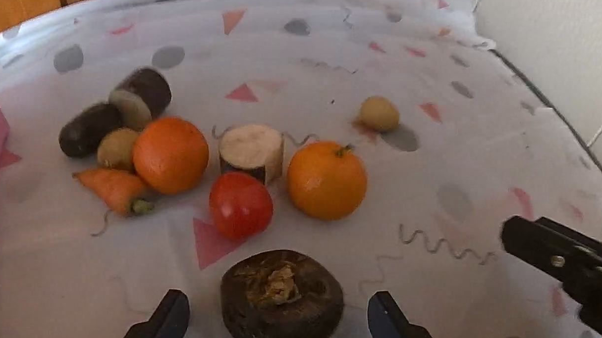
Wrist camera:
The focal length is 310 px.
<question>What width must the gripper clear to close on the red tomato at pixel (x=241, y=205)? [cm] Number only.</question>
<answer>2.8</answer>
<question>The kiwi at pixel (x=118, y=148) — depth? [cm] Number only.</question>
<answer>14.2</answer>
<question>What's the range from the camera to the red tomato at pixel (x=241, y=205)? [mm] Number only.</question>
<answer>129</answer>
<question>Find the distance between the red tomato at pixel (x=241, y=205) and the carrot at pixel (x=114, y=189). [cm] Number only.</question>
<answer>6.2</answer>
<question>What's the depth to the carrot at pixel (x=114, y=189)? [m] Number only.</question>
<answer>0.130</answer>
